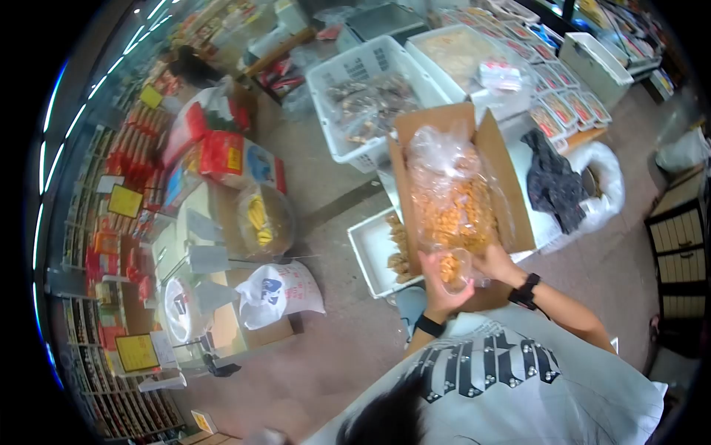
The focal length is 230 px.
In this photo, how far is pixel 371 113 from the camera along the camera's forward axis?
0.609 metres

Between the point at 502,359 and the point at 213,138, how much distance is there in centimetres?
169.2

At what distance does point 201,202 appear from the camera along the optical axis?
3.639ft

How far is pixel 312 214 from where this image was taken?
1.603 metres

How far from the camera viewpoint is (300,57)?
1.258 meters

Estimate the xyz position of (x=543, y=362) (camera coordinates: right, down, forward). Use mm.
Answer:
(191, 151, 174)

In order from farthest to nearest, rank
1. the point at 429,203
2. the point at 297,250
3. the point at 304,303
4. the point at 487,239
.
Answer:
the point at 297,250
the point at 304,303
the point at 429,203
the point at 487,239

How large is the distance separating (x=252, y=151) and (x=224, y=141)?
0.272 meters

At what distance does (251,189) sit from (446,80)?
132.8 cm

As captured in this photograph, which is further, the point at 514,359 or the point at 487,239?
the point at 487,239

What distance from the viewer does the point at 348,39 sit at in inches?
29.54

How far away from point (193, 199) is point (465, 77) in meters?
1.525

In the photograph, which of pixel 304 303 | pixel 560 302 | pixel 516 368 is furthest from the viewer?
pixel 304 303

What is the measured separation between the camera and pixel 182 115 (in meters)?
1.061

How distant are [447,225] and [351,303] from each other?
1075mm

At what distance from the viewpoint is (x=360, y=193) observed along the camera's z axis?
154.6 centimetres

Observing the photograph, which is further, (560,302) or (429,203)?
(429,203)

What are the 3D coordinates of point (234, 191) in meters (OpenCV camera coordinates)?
(-0.924, -0.247, 1.273)

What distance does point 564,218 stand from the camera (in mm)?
500

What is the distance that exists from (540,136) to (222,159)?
1633mm

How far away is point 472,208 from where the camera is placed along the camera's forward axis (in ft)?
1.927

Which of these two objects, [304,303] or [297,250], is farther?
[297,250]

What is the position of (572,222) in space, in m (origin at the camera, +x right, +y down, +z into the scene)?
(0.586, -0.020, 0.491)
